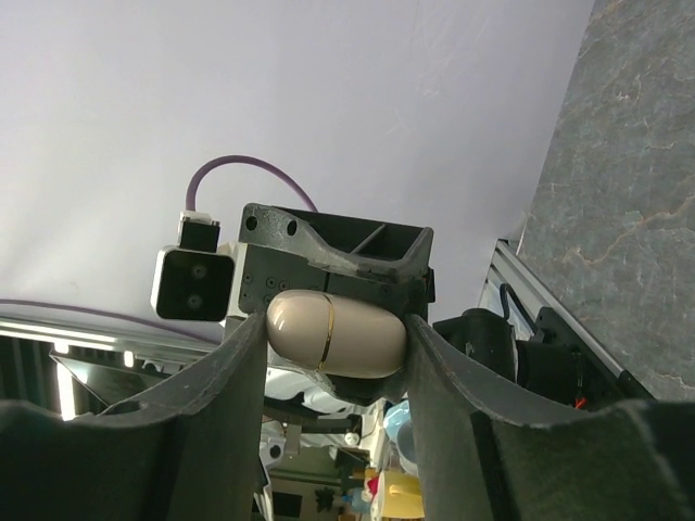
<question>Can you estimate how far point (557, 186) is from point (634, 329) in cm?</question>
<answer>about 23.4 centimetres</answer>
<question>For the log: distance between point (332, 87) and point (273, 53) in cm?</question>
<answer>about 9.7 centimetres</answer>
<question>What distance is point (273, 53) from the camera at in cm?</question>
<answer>about 61.1 centimetres</answer>
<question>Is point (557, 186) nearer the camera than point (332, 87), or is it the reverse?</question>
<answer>point (557, 186)</answer>
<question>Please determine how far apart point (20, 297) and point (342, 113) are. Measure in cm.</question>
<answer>about 67.6 centimetres</answer>
